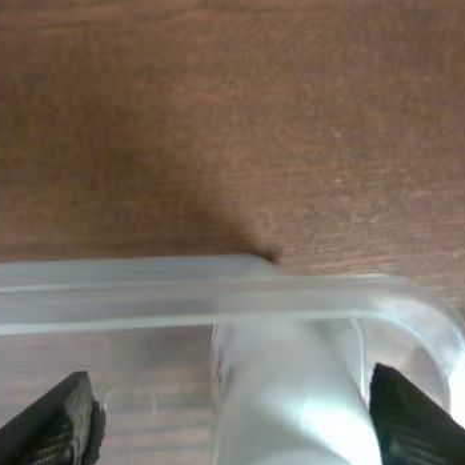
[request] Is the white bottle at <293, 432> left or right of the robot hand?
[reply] right
